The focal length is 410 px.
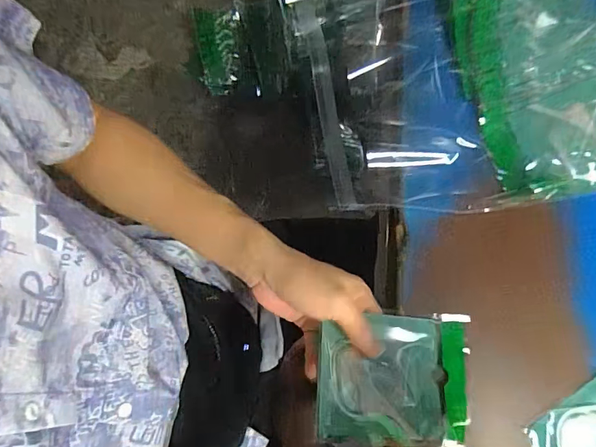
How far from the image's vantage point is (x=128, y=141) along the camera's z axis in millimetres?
378

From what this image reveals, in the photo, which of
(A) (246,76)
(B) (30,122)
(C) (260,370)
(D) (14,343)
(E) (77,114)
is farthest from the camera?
(A) (246,76)

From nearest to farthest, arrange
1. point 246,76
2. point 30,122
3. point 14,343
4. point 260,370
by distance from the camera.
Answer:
point 14,343, point 30,122, point 260,370, point 246,76

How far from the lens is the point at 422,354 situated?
347mm

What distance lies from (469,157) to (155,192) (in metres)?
0.296

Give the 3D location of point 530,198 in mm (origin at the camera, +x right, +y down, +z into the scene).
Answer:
(215, -23, 374)

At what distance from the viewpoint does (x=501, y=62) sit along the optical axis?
0.403 meters

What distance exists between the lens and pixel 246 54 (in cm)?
112.3

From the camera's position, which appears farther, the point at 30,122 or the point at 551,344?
the point at 551,344

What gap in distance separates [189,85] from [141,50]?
212 millimetres

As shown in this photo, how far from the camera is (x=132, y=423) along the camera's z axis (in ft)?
1.138

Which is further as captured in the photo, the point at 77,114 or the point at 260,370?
the point at 260,370

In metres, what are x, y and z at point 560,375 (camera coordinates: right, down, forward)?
(0.242, 0.141, 0.363)

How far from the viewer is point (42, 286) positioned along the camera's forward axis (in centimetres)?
24.7

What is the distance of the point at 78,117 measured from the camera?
0.344 m

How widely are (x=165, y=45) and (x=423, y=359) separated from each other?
120.5 cm

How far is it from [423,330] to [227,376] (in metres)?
0.269

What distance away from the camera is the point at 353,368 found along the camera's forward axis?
1.094 ft

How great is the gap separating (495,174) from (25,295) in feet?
1.290

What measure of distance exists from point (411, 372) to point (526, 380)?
0.124 m

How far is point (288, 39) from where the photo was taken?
1.050 meters

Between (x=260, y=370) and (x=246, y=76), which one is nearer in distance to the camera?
(x=260, y=370)

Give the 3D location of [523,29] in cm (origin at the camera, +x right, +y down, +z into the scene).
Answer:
(22.0, -18.8, 40.4)
